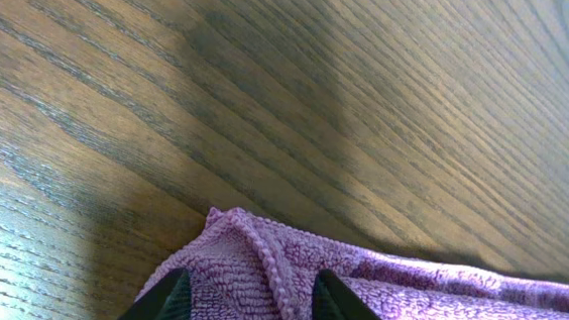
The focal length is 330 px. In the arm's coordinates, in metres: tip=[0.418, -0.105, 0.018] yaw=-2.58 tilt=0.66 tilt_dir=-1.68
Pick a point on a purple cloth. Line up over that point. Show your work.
Purple cloth: at (453, 306)
Spot straight below the gripper: (243, 283)
Offset right in the picture ≈ 0.103 m
Offset up in the picture ≈ -0.024 m
Picture right, in the arm's axes = (cos(yaw), sin(yaw)) = (cos(-2.58), sin(-2.58)) = (-0.846, -0.533)
Picture up, in the arm's axes = (-sin(yaw), cos(yaw)) = (0.533, -0.846)
Move = offset right × picture right + offset up × picture up = 0.103 × (-0.846, -0.533) + (-0.024) × (0.533, -0.846) = (-0.100, -0.035) m
Goal = tip + move = (0.418, -0.105) + (-0.100, -0.035) = (0.318, -0.140) m
Distance to move = √((-0.100)² + (-0.035)²) = 0.106 m
Lined up before moving (within 0.02 m)? 0.106 ≥ 0.02, so no
